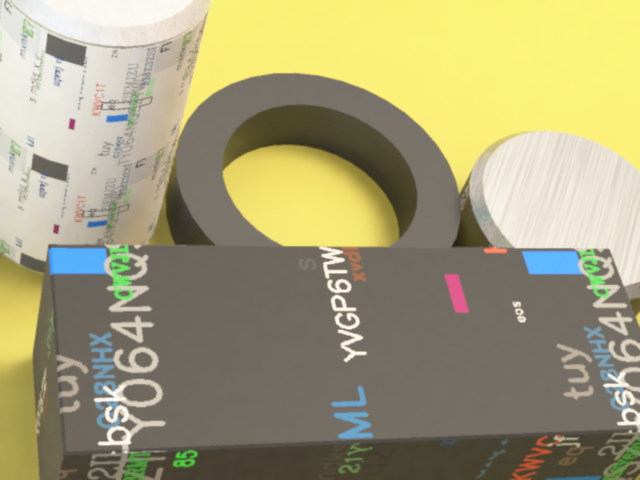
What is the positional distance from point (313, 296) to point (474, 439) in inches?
2.60

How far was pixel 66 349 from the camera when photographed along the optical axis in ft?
1.218

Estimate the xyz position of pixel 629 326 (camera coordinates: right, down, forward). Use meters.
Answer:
(0.102, 0.029, 0.430)

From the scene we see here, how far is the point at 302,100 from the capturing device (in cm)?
51.4

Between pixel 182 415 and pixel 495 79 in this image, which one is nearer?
pixel 182 415

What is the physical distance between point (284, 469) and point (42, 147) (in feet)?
0.413

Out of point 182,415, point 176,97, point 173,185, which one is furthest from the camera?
point 173,185

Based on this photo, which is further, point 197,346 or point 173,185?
point 173,185

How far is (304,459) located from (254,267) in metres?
0.064

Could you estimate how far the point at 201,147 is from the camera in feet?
1.593

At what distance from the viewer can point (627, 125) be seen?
1.940 feet

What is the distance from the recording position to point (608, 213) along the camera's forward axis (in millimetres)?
502

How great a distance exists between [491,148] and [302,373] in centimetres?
16.3

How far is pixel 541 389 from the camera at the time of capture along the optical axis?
40.5 cm

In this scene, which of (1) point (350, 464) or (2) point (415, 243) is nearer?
(1) point (350, 464)

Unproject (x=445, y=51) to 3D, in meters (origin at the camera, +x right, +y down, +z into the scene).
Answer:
(0.057, -0.086, 0.592)

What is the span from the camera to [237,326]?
391 mm

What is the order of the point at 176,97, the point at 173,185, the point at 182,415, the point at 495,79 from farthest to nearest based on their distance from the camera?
1. the point at 495,79
2. the point at 173,185
3. the point at 176,97
4. the point at 182,415

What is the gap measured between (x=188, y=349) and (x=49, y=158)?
80mm

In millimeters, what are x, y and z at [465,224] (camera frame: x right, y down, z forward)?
(56, -6, 497)

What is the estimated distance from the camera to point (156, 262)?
0.398 metres

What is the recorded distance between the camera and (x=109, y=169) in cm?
41.7

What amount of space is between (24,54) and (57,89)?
0.014m
